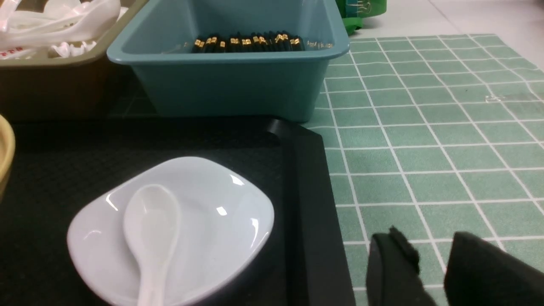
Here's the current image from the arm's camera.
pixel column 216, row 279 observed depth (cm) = 23.4
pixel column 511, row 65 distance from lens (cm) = 47.2
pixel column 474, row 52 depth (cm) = 50.2
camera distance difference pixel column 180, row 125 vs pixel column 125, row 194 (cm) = 9.6
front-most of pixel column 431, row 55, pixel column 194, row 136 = pixel column 194, row 136
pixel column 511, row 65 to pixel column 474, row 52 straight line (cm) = 4.8
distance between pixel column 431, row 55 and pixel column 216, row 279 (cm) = 41.3
